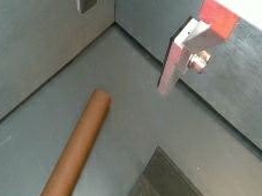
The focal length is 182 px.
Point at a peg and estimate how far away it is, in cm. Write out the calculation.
Location: (76, 150)
Edge pixels: (66, 146), (87, 157)
Apparent span = sqrt((87 - 66)**2 + (157 - 146)**2) = 24 px
Physical span ~ 3.4 cm
Distance = focal length * physical span / apparent span = 182 * 3.4 / 24 = 25.8 cm
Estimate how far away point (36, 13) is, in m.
0.32
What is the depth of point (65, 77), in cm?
35.0
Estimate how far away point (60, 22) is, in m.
0.35
